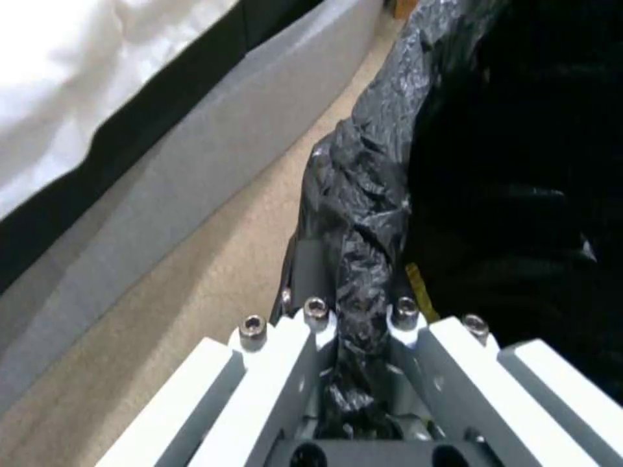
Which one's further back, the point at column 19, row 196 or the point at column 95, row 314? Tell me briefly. The point at column 95, row 314, I'd say.
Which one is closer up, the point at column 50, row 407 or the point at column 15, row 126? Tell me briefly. The point at column 15, row 126, it seems.
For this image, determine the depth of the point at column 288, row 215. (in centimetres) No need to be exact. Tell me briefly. It's about 63 cm away.
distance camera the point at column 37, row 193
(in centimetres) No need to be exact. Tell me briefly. Close to 30 cm.
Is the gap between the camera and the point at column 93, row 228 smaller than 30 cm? no
